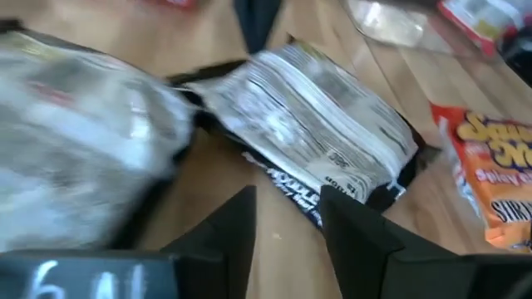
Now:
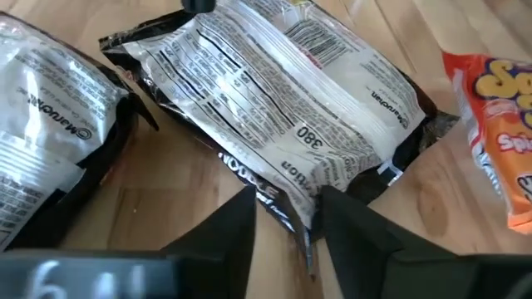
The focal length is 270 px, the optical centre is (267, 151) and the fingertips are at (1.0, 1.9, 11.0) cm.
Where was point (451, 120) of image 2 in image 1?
[436, 151]
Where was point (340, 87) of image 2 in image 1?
[357, 123]
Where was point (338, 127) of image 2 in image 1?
[359, 153]
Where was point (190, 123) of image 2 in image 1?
[247, 146]
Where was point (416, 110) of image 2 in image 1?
[411, 142]
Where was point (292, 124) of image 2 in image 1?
[325, 150]
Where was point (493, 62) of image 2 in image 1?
[469, 114]
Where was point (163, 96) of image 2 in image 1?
[223, 126]
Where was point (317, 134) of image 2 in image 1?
[345, 158]
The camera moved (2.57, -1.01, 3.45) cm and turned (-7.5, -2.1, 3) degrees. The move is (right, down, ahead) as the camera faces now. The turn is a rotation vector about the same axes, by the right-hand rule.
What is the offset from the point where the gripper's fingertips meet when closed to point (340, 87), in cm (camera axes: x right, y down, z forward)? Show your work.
In image 1: (357, 123)
Lens distortion: small
Without the rotation = (357, 123) rotated by (7.5, 2.1, -3) degrees = (368, 81)
Parallax in x = 368 - 340 = 28 px
Pixels from centre = 368 - 267 = 101 px
Depth = (focal length * move right - pixels from centre * move ahead) / parallax = (270 * 2.57 - 101 * 3.45) / 28 = (693.9 - 348.45) / 28 = 345.45 / 28 = 12.3 cm
Right of the camera = (x - centre x) * depth / focal length = (340 - 267) * 12.3 / 270 = 3.3 cm
Down from the camera = (y - centre y) * depth / focal length = (87 - 151) * 12.3 / 270 = -2.9 cm
From the fingertips = (right, down, depth) - fingertips = (3.3, -2.9, 12.3) - (1.0, 1.9, 11.0) = (2.3, -4.8, 1.3) cm
Between the fingers? no
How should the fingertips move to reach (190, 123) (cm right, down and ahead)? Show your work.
In image 1: (247, 146)
Lens distortion: small
Without the rotation = (247, 146) rotated by (7.5, 2.1, -3) degrees = (256, 111)
Parallax in x = 256 - 190 = 66 px
Pixels from centre = 256 - 267 = -11 px
Depth = (focal length * move right - pixels from centre * move ahead) / parallax = (270 * 2.57 - (-11) * 3.45) / 66 = (693.9 - (-37.95)) / 66 = 731.85 / 66 = 11.1 cm
Right of the camera = (x - centre x) * depth / focal length = (190 - 267) * 11.1 / 270 = -3.2 cm
Down from the camera = (y - centre y) * depth / focal length = (123 - 151) * 11.1 / 270 = -1.2 cm
From the fingertips = (right, down, depth) - fingertips = (-3.2, -1.2, 11.1) - (1.0, 1.9, 11.0) = (-4.2, -3.1, 0.1) cm
Between the fingers? no
